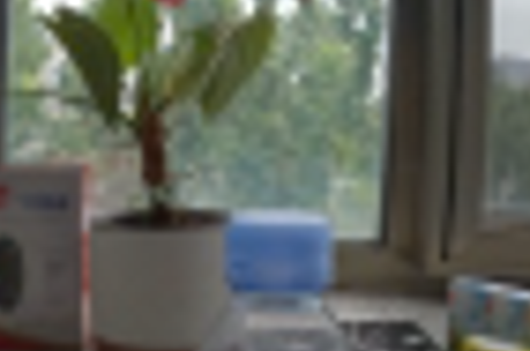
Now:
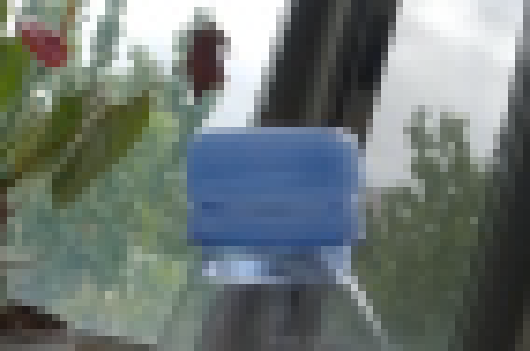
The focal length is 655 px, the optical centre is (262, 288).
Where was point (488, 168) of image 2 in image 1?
out of view
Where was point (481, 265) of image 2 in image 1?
out of view
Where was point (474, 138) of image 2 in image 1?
out of view
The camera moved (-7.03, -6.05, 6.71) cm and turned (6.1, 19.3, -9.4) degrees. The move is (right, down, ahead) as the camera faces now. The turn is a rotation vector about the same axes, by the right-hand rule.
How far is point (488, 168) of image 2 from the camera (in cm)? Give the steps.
Same point in image 1: out of view, so can't triangulate
Depth by eye ≈ 115.4 cm
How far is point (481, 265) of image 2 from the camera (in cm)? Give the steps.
Same point in image 1: out of view, so can't triangulate
Depth by eye ≈ 118.2 cm
